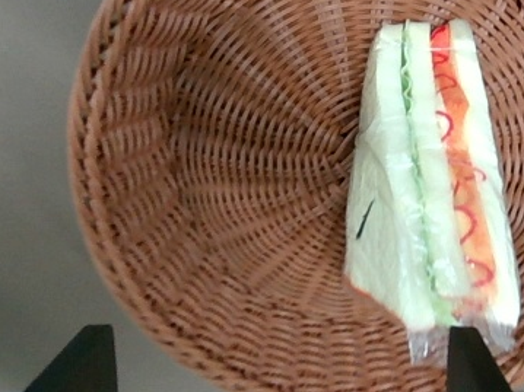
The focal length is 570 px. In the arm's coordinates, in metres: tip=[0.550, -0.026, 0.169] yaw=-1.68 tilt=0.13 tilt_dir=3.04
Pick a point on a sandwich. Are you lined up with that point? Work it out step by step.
Sandwich: at (434, 191)
Where the gripper would land: (303, 170)
Error right in the picture ≈ 0.056 m
Error up in the picture ≈ 0.016 m, ignoring height (the point only appears below the landing spot because of the viewpoint)
Picture right, in the arm's axes = (cos(yaw), sin(yaw)) = (cos(-1.68), sin(-1.68)) = (-0.109, -0.994)
Picture up, in the arm's axes = (-sin(yaw), cos(yaw)) = (0.994, -0.109)
Move = error right × picture right + error up × picture up = 0.056 × (-0.109, -0.994) + 0.016 × (0.994, -0.109) = (0.010, -0.057) m
Target = tip + move = (0.550, -0.026) + (0.010, -0.057) = (0.560, -0.083) m
Length of the move = √(0.010² + (-0.057)²) = 0.058 m
Lined up (within 0.02 m)? 0.058 ≥ 0.02, so no
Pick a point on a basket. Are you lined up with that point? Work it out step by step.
Basket: at (207, 191)
Where the gripper would land: (303, 170)
Error right in the picture ≈ -0.054 m
Error up in the picture ≈ -0.013 m
Picture right, in the arm's axes = (cos(yaw), sin(yaw)) = (cos(-1.68), sin(-1.68)) = (-0.109, -0.994)
Picture up, in the arm's axes = (-sin(yaw), cos(yaw)) = (0.994, -0.109)
Move = error right × picture right + error up × picture up = -0.054 × (-0.109, -0.994) + (-0.013) × (0.994, -0.109) = (-0.007, 0.055) m
Target = tip + move = (0.550, -0.026) + (-0.007, 0.055) = (0.543, 0.029) m
Length of the move = √((-0.007)² + 0.055²) = 0.055 m
Lined up (within 0.02 m)? 0.055 ≥ 0.02, so no
